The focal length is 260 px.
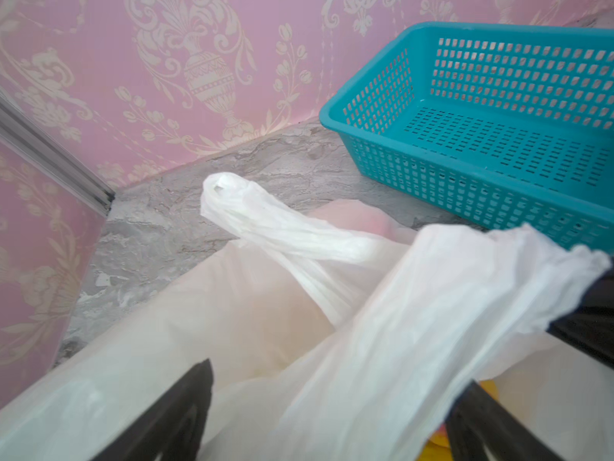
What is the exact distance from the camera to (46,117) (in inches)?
18.90

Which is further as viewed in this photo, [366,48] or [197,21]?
[366,48]

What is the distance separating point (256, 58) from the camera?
1.513ft

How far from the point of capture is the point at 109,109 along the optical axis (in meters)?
0.487

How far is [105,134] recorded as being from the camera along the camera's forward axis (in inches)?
20.38

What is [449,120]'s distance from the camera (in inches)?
16.53

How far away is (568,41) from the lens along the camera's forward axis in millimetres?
298

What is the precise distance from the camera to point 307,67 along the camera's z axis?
0.483 meters

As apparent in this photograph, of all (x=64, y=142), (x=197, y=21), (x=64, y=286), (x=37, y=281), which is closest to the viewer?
(x=197, y=21)

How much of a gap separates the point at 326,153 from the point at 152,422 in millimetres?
433

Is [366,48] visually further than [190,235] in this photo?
Yes

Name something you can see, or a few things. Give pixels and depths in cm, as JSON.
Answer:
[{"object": "teal perforated basket", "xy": [518, 120], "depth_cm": 37.8}, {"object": "metal corner post", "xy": [38, 146], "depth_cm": 48.5}]

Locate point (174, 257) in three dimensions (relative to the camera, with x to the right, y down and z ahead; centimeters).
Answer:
(-20.2, 3.9, 41.6)

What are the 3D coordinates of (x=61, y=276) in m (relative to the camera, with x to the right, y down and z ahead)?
(-0.427, 0.074, 0.486)

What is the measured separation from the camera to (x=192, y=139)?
21.66 inches

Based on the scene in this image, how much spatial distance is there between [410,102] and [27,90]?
25.13 inches

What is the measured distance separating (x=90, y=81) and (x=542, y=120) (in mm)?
717

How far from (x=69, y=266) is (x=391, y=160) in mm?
586
